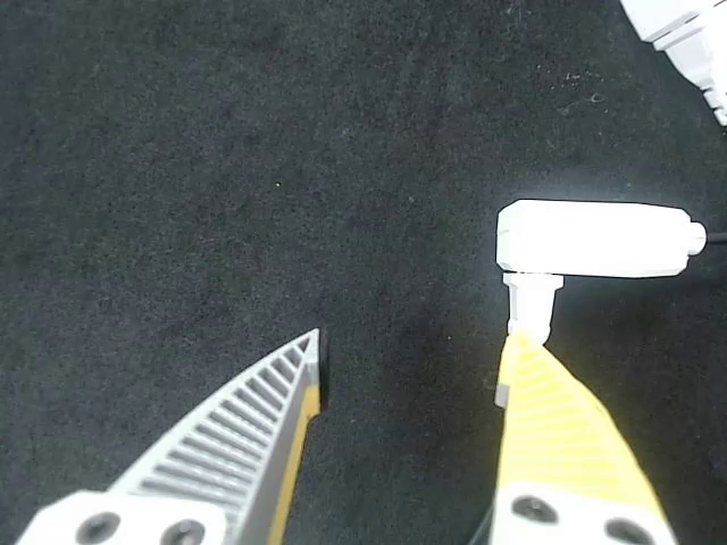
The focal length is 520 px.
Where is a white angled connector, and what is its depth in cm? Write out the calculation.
Location: (595, 239)
Opposite edges: (505, 270), (674, 274)
Apparent size = √((674 - 505)² + (274 - 270)²) = 169 px
Actual size ≈ 4.7 cm
Distance from the camera = focal length · actual size / apparent size = 520 · 4.7 / 169 = 14.5 cm
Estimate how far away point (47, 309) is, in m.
0.17
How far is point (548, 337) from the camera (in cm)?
17.0
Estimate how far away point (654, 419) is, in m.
0.17
